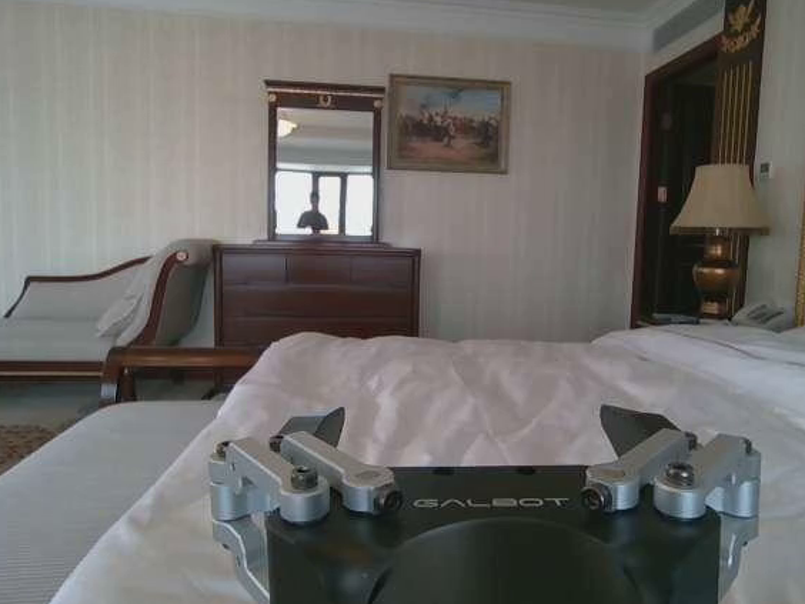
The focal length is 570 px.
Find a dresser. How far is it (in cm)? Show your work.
Position in the image: (277, 289)
Edges: (216, 296), (419, 289)
Size in the image = √((419 − 216)² + (296 − 289)²) = 203 px
True size ≈ 113.0 cm
Depth = focal length × true size ÷ size in the image = 570 × 113.0 ÷ 203 = 317.3 cm
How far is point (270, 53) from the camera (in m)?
3.501
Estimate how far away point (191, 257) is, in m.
2.852
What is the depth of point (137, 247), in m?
3.485
